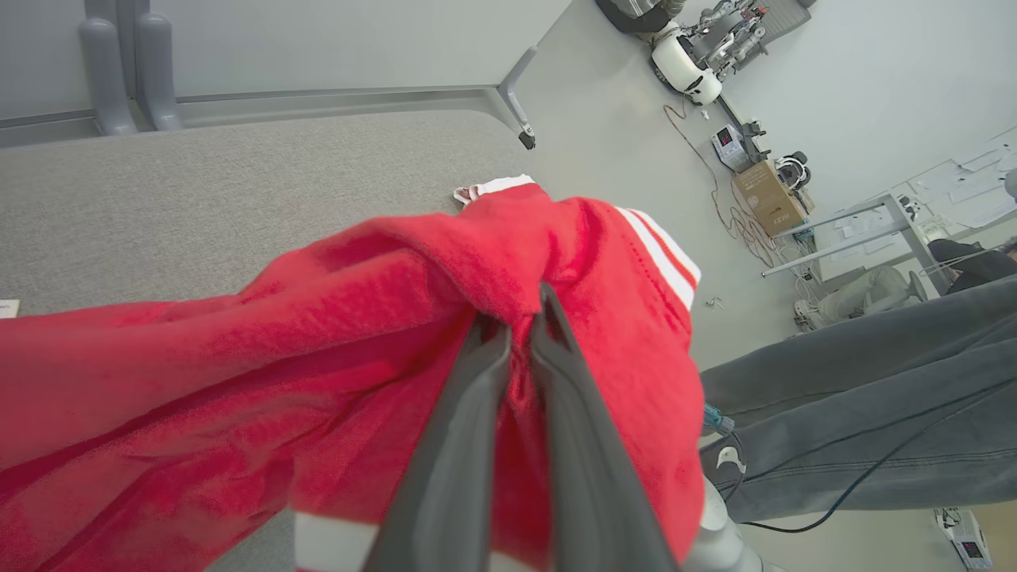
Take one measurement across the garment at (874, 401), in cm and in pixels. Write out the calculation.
True size ~ 29.9 cm
Edge pixels: (857, 319), (896, 508)
Apparent size = sqrt((896 - 857)**2 + (508 - 319)**2) = 193 px
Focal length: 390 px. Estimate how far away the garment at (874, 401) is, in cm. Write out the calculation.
Depth = focal length * true size / apparent size = 390 * 29.9 / 193 = 60.4 cm
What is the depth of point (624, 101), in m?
2.124
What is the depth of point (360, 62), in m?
0.774
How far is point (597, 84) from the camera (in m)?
2.016
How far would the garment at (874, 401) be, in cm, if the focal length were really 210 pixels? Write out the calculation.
Depth = focal length * true size / apparent size = 210 * 29.9 / 193 = 32.5 cm
